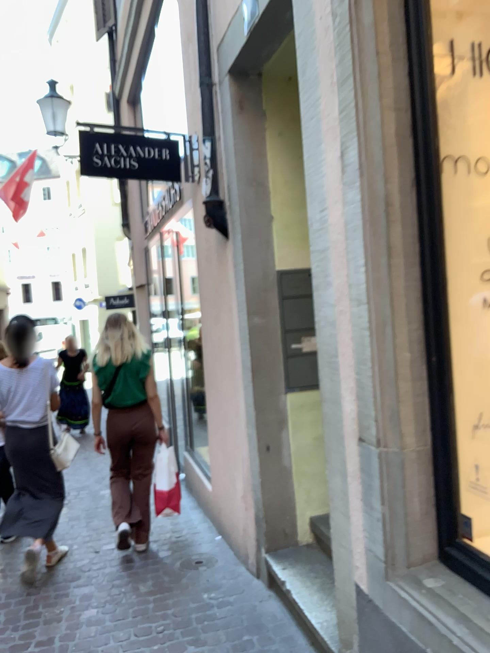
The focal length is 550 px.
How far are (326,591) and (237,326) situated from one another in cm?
135

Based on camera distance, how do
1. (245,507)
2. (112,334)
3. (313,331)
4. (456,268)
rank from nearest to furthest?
(456,268) < (313,331) < (245,507) < (112,334)

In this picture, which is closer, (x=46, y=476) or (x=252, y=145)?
(x=252, y=145)

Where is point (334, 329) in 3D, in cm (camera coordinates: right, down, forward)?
(30, 2, 187)

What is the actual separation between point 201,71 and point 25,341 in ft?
6.47

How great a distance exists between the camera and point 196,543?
373cm

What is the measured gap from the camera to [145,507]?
3.77 m

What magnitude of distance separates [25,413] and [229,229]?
5.72 ft

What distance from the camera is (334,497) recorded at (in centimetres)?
200

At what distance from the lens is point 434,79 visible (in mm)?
1630

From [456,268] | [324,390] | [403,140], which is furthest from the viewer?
[324,390]

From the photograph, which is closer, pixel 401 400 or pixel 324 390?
pixel 401 400

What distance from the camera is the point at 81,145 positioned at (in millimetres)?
3414

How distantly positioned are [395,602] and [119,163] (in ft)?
9.69

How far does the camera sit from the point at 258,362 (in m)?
2.95

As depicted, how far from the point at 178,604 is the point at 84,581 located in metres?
0.74

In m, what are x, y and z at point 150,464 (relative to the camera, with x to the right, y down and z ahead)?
(-0.66, 0.97, 3.78)

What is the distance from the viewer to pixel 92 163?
3.45 m

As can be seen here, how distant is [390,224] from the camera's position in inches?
62.4

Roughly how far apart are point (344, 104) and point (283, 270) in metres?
1.43

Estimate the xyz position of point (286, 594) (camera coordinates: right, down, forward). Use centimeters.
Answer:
(19, 129, 261)

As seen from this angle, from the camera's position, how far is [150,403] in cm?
380

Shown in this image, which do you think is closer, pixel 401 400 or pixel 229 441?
pixel 401 400
